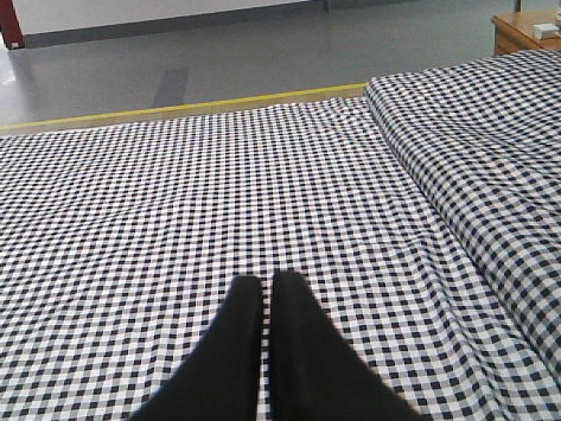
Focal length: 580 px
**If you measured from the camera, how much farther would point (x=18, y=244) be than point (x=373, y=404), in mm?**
981

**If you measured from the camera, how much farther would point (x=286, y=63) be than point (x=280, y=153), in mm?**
2331

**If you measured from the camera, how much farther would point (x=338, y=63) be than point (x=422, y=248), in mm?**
2541

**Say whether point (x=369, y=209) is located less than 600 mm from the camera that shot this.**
No.

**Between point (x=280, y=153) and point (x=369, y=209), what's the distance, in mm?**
307

